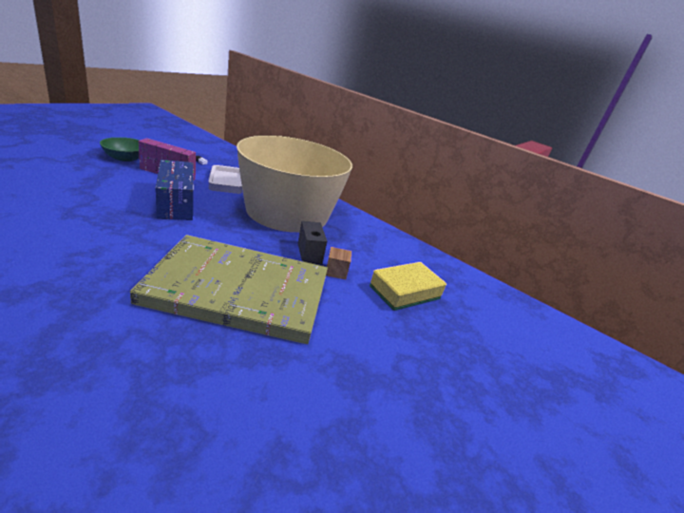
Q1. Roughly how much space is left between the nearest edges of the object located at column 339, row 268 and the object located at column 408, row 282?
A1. 4 centimetres

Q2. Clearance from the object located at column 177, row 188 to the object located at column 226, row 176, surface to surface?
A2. 3 centimetres

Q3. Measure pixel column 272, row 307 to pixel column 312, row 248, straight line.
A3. 15 centimetres

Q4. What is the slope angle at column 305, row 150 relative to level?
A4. 81°

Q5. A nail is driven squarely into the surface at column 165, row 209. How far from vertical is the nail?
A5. 90°

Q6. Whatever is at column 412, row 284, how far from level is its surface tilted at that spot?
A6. 0°

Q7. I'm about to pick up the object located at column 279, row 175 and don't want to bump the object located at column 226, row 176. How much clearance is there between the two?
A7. 3 centimetres

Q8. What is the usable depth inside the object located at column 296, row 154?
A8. 11 centimetres

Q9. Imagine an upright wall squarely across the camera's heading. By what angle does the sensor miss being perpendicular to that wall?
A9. 60°

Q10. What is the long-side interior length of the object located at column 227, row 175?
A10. 9 centimetres

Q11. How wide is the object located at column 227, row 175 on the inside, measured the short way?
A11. 5 centimetres

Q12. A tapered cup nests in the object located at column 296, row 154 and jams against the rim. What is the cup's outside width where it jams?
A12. 20 centimetres

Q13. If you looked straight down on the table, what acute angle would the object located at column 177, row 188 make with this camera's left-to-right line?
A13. 72°

